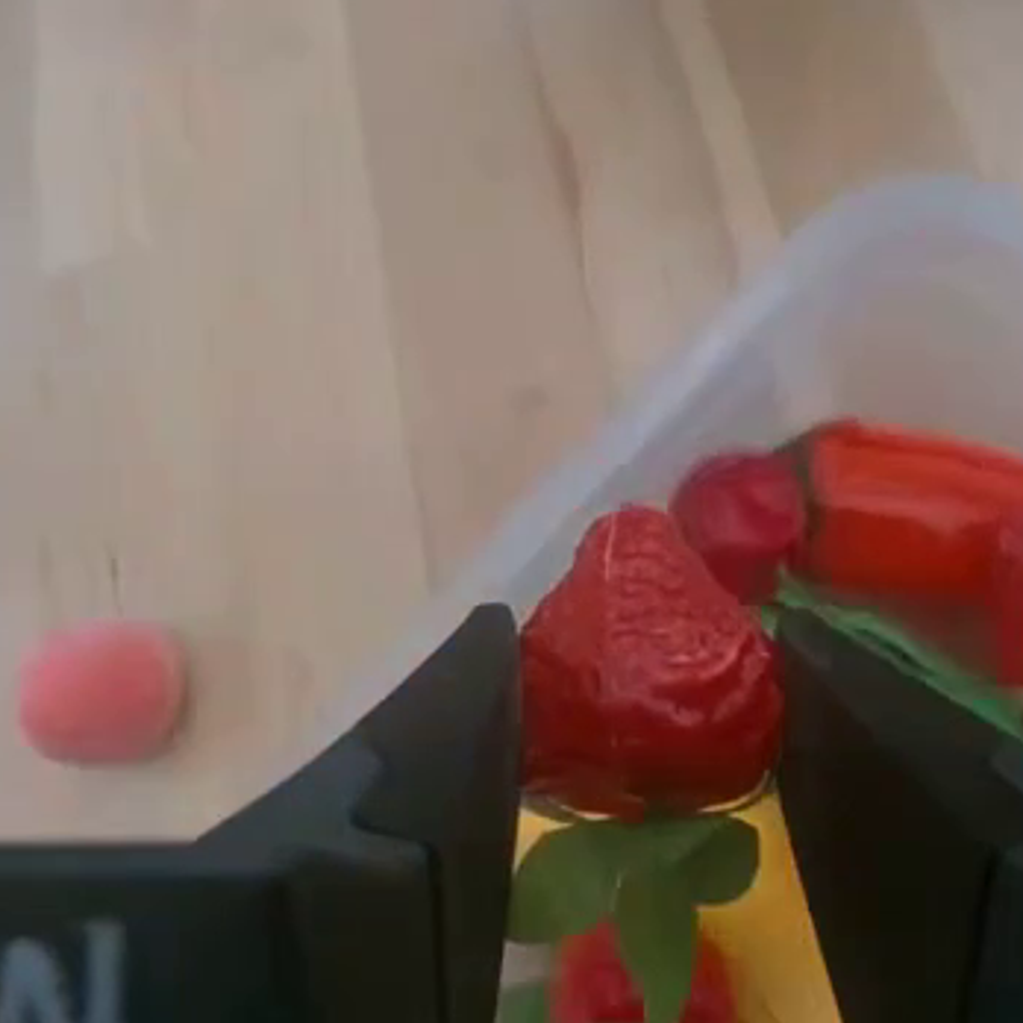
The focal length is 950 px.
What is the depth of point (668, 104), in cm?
23.7
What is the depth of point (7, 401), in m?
0.24
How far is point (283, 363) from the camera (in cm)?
23.2
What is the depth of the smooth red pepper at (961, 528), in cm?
17.7
